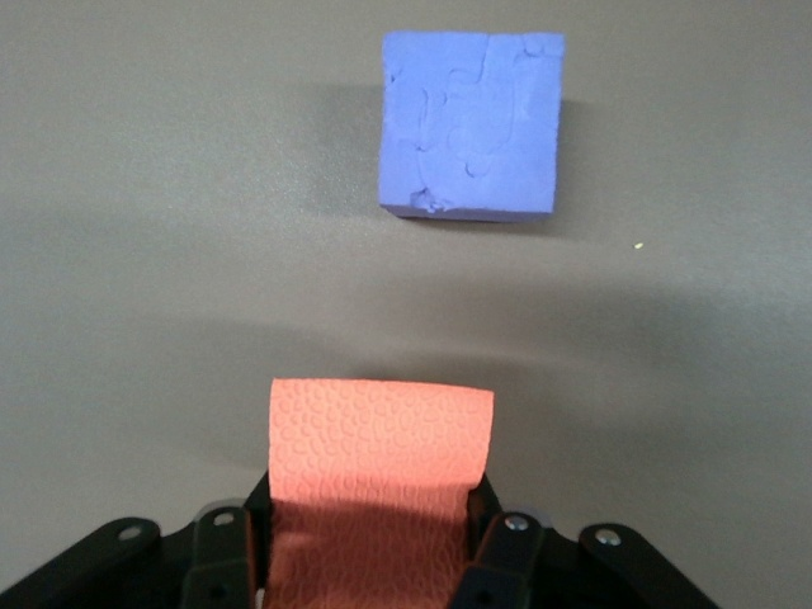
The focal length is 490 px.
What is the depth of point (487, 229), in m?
0.23
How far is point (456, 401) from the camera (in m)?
0.14
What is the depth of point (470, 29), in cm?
21.9
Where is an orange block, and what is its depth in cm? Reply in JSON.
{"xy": [378, 471], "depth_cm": 12.9}
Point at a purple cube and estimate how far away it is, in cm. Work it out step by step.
Pixel: (470, 124)
Edges: (382, 123), (558, 128)
Apparent size = sqrt((558 - 382)^2 + (128 - 123)^2) = 176 px
True size ≈ 6.0 cm
Distance from the camera = focal length * true size / apparent size = 490 * 6.0 / 176 = 16.7 cm
